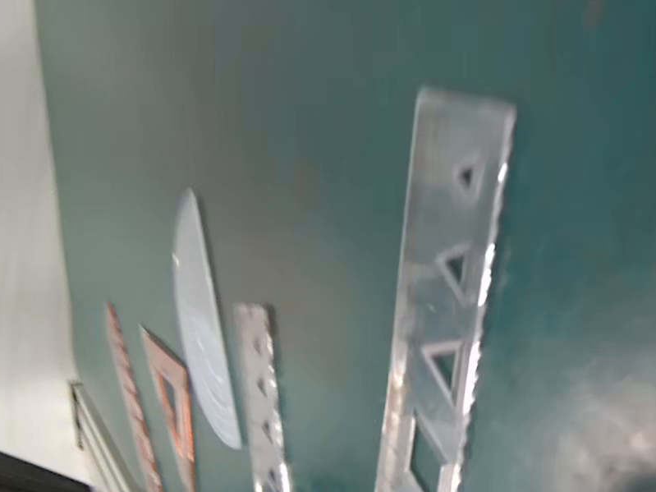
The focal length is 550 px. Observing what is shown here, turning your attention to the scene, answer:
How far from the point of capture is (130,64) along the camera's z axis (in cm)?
35.0

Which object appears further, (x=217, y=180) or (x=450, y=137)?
(x=217, y=180)

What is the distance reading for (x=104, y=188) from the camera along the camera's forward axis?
0.433m

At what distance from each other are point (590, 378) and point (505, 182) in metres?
0.041

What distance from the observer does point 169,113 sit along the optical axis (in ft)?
0.975

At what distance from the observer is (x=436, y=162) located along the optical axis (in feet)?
0.423

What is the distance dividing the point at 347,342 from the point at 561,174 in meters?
0.088

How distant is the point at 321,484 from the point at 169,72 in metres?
0.190

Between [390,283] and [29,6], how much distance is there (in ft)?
1.829

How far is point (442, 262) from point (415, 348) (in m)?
0.023

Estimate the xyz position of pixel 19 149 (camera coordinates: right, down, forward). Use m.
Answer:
(-0.262, -0.074, 0.615)

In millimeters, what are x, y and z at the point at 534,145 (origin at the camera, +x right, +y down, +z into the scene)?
(40, -18, 103)

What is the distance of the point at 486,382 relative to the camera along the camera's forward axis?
0.381 feet

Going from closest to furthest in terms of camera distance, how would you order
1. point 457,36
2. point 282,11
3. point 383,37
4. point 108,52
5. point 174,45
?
point 457,36
point 383,37
point 282,11
point 174,45
point 108,52

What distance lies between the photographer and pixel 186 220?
286 mm

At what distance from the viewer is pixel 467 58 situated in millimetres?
119

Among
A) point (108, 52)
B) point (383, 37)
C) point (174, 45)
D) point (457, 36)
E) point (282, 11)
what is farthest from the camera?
point (108, 52)

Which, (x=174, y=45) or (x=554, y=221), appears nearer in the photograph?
(x=554, y=221)

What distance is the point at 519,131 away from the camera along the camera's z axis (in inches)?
4.19

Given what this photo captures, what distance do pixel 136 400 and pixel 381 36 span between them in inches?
13.31

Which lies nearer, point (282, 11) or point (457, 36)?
point (457, 36)

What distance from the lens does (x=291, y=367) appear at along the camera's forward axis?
0.202m

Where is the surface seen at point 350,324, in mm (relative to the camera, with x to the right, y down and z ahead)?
(8, 21, 165)
